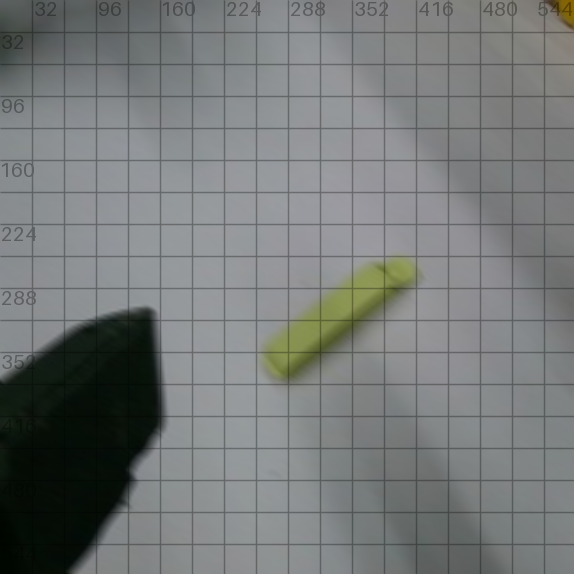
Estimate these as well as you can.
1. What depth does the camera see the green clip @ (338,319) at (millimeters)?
About 190 mm from the camera.
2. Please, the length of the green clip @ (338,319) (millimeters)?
I'd say 68 mm.
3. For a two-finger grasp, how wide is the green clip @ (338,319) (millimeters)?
It measures about 15 mm.
